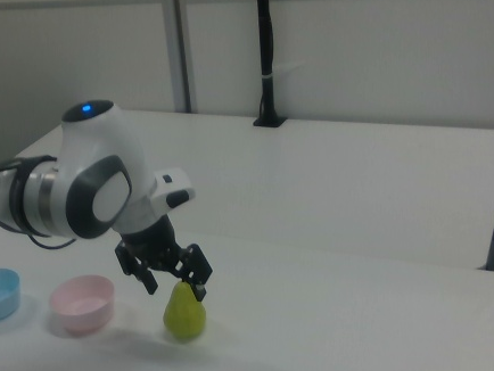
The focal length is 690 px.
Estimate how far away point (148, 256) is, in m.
0.99
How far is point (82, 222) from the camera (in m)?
0.84
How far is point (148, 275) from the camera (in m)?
1.10
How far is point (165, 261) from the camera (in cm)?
102.1
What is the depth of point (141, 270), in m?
1.06
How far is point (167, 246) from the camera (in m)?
0.99
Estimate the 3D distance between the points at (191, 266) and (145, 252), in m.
0.07
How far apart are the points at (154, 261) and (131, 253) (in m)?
0.05
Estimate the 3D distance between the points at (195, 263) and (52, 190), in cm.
25.7
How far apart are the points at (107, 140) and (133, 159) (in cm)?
5.1
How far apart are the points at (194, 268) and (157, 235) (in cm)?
7.4
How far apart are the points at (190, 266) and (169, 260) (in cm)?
3.6
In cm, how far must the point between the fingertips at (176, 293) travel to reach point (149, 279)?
4.9
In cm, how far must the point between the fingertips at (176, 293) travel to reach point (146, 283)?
5.1
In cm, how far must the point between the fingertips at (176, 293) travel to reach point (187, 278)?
7.2
